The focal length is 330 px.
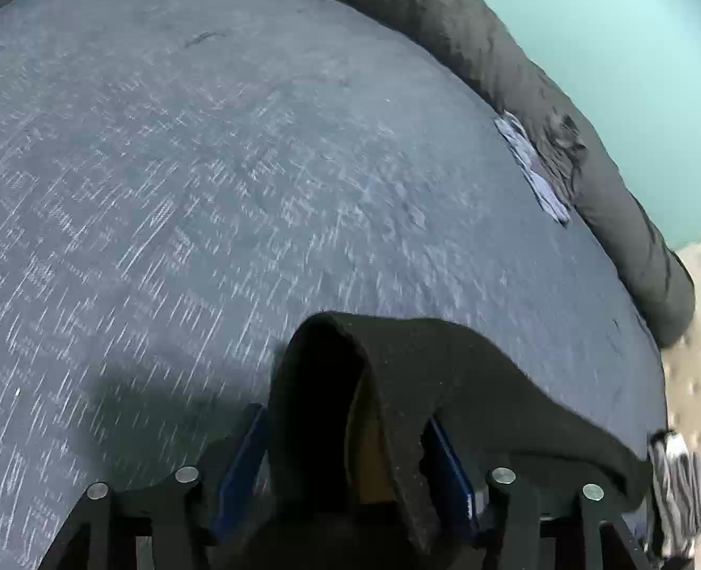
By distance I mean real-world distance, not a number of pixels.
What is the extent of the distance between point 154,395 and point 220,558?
77 millimetres

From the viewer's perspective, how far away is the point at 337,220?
0.205 m

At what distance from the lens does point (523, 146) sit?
552 millimetres

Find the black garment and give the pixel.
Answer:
(476, 375)

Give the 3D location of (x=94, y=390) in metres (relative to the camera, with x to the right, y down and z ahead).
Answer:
(-0.103, 0.039, 0.095)

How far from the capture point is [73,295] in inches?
4.06

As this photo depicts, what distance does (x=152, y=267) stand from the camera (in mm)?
129

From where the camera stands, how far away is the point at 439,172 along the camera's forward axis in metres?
0.313

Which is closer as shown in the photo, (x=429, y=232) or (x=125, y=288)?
(x=125, y=288)

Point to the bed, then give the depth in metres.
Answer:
[184, 201], 0.151 metres

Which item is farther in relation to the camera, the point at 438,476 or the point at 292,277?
the point at 292,277

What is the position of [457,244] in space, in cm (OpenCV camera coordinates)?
(9.4, -3.7, 27.4)

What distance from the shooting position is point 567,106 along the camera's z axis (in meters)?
0.599

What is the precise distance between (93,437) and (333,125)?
0.266m

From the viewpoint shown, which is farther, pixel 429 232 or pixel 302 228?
pixel 429 232

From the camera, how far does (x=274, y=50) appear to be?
10.44 inches

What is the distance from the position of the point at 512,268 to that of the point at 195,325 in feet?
1.012

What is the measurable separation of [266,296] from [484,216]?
267 millimetres

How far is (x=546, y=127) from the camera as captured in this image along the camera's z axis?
1.874 ft
